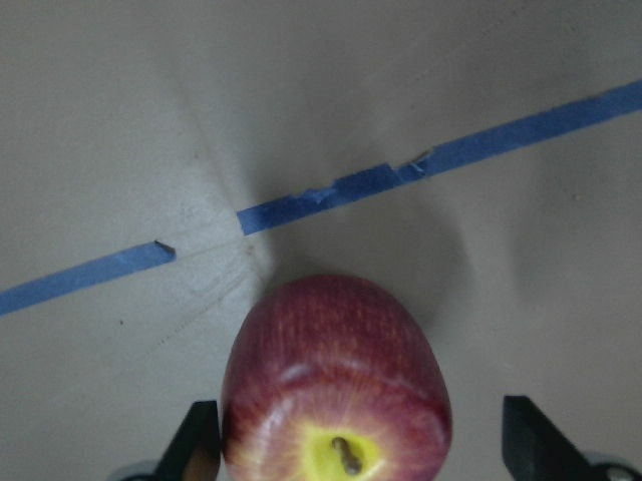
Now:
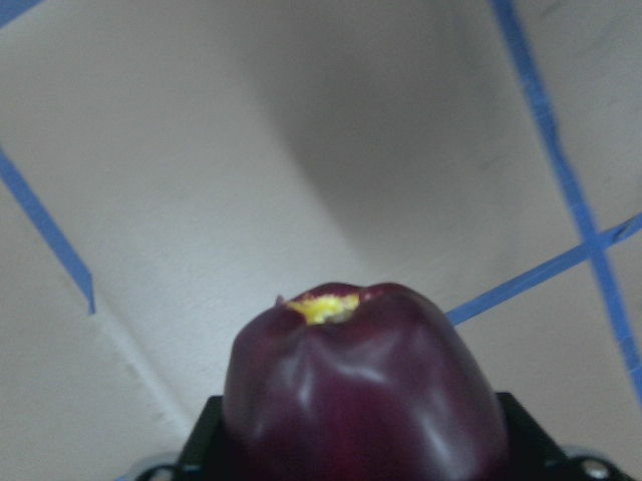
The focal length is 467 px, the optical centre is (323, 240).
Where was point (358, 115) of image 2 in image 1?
out of view
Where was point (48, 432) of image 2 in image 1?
[9, 158]
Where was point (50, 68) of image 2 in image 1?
out of view
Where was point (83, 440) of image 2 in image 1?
[63, 182]
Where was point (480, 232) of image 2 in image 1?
out of view
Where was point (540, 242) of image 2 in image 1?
out of view
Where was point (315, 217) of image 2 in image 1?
out of view
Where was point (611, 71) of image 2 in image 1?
out of view
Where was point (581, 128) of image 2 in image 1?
out of view
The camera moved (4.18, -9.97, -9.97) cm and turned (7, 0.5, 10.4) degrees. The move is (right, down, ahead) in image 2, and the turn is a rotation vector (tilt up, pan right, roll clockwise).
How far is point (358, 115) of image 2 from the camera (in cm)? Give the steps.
In image 1: out of view, so can't triangulate
Estimated depth ≈ 22.6 cm
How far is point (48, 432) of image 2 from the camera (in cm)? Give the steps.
In image 1: (9, 158)
Lens distortion: small
Without the rotation = (9, 158) rotated by (-7, -0.5, -10.4) degrees = (1, 273)
Shift in y = 273 - 432 = -159 px
Pixels from centre = 273 - 240 = 33 px
Depth = (focal length × move down - pixels from centre × move ahead) / shift = (467 × (-9.97) - 33 × (-9.97)) / (-159) = (-4655.99 - (-329.01)) / (-159) = -4326.98 / (-159) = 27.2 cm
